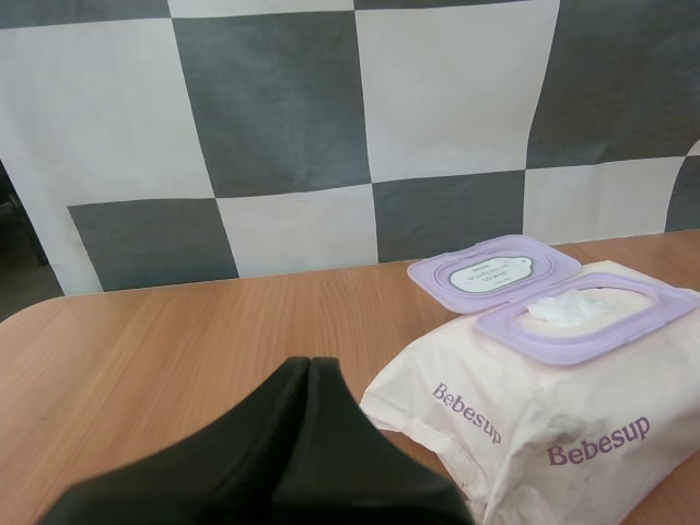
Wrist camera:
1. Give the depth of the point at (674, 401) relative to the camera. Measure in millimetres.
199 millimetres
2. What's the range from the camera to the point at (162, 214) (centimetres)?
43.3 centimetres
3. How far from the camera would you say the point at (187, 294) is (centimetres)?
44.4 centimetres
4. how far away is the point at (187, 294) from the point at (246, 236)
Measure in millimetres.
87 millimetres
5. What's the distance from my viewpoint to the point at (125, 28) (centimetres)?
35.0 centimetres
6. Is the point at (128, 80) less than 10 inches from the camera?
no
